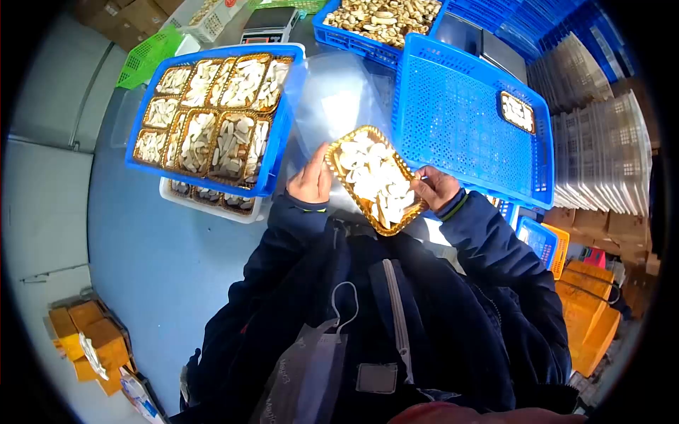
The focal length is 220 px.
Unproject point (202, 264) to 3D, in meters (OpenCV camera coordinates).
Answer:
(-0.863, 0.393, 1.203)

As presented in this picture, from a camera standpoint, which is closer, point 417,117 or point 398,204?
point 398,204

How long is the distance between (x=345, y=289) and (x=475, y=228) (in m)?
0.220

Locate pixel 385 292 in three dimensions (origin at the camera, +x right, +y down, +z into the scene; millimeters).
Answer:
(57, 98, 224)

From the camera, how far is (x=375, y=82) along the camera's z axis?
64.0 centimetres

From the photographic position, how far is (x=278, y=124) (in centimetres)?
45.7

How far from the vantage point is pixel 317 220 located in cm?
37.1

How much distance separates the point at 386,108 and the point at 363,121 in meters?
0.097

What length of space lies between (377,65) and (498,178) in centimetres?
55.2

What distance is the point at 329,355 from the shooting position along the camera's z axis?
153 mm

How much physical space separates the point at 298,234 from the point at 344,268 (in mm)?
95

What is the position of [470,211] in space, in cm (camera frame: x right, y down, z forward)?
(21.1, 1.1, 28.8)

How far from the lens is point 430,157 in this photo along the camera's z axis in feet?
1.761

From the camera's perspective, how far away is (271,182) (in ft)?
1.756

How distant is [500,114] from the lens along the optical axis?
1.754 feet

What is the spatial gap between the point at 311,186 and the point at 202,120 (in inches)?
15.56

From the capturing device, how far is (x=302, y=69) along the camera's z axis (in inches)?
19.18

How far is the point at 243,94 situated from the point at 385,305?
549 mm

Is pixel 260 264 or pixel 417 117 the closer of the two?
pixel 260 264

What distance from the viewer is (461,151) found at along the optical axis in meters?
0.540
